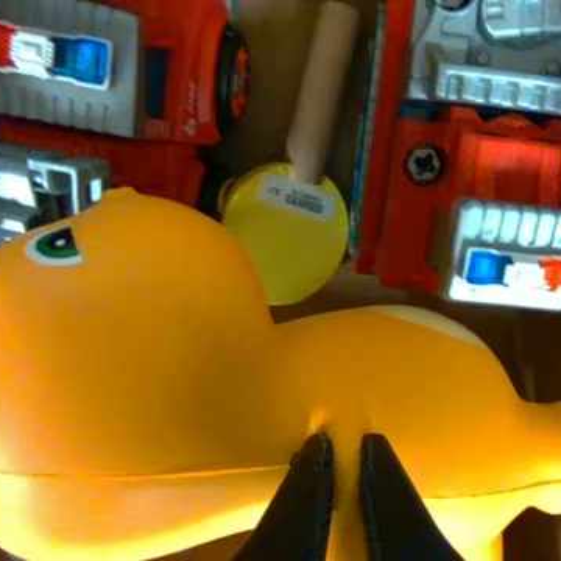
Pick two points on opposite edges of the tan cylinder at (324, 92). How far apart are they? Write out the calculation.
Physical size: about 1.3 cm
Edges: (302, 87), (339, 96)
Apparent size = sqrt((339 - 302)^2 + (96 - 87)^2) = 38 px
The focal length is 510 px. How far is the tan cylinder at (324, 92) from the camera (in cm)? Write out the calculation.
Distance = focal length * physical size / apparent size = 510 * 1.3 / 38 = 17.4 cm
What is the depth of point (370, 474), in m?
0.076
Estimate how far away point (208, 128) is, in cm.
14.7
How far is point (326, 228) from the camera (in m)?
0.181
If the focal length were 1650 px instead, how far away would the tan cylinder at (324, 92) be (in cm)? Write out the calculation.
Distance = focal length * physical size / apparent size = 1650 * 1.3 / 38 = 56.4 cm
